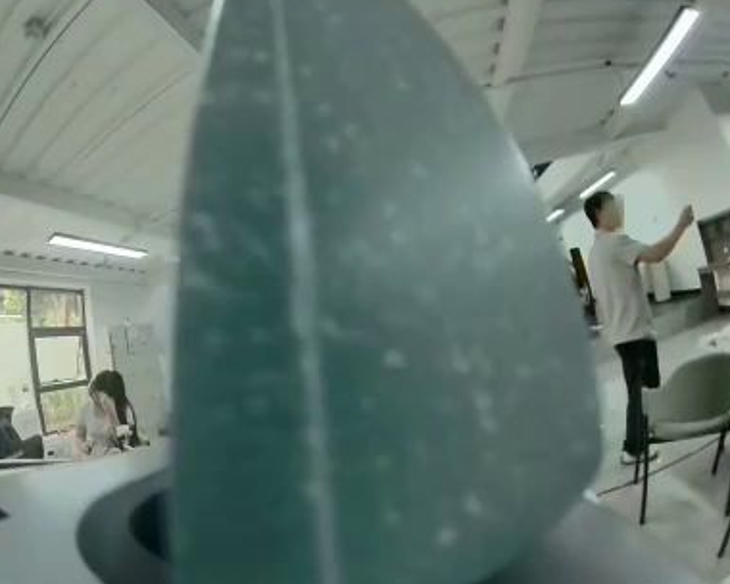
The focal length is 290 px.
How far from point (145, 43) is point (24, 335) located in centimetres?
409.3

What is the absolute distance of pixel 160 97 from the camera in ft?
4.603

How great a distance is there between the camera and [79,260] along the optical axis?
2.974 m

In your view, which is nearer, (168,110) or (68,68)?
(68,68)

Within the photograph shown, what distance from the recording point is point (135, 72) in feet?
3.727

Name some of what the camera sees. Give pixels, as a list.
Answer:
- pan [365, 333]

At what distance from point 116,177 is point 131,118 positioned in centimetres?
80.9

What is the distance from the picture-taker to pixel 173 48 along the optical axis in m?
1.132

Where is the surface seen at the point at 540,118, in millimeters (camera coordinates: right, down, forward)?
(2188, -2002, 3049)

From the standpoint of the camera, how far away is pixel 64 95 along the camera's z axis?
3.163ft

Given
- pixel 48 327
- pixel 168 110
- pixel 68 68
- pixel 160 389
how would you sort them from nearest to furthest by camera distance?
1. pixel 68 68
2. pixel 168 110
3. pixel 48 327
4. pixel 160 389

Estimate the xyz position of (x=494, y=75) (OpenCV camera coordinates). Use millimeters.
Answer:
(1208, -1815, 2153)

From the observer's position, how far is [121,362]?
3.245m

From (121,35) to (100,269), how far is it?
4.147m

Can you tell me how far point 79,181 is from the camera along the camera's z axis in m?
1.701

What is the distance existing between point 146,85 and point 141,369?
408.1 cm

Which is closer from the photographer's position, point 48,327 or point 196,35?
point 196,35

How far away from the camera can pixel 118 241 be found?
2.876 metres
